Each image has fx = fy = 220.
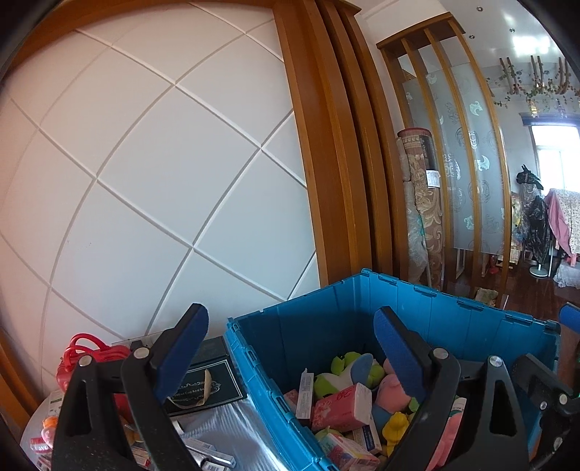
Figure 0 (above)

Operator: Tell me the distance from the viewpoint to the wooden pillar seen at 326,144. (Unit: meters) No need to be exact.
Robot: 0.74
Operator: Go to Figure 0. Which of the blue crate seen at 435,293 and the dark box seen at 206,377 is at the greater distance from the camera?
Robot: dark box
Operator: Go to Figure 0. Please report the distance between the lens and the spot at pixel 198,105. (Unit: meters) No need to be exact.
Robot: 0.62
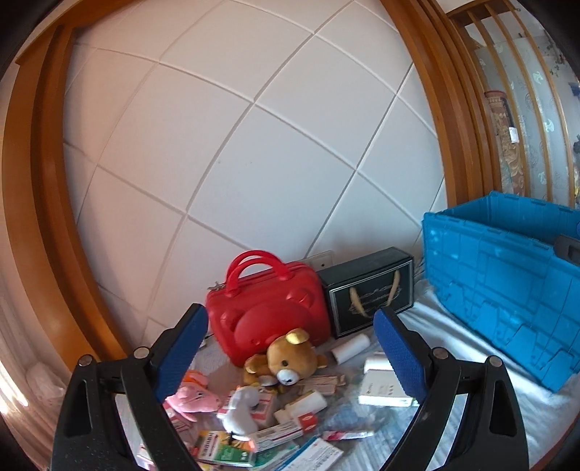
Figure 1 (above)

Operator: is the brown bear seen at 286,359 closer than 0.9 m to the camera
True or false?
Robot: True
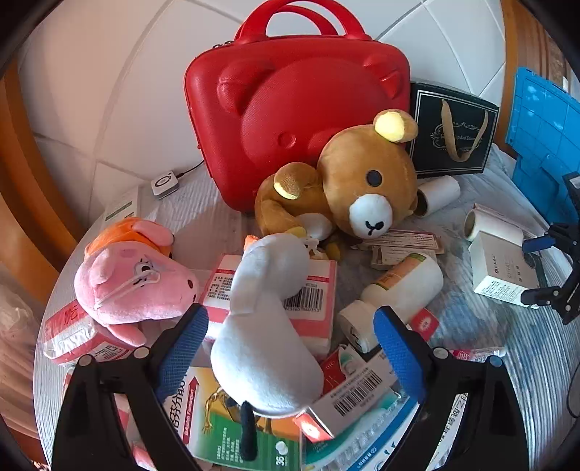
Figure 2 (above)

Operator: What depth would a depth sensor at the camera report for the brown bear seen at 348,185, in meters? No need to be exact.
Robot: 0.18
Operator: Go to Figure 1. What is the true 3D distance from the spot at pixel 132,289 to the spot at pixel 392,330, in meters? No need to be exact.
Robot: 0.84
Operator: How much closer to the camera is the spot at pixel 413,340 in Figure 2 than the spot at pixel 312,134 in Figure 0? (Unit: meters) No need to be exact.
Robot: 0.63
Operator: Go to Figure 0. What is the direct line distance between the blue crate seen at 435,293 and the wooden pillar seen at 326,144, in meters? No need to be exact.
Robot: 0.61
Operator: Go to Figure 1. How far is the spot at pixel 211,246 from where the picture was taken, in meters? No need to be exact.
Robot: 0.69
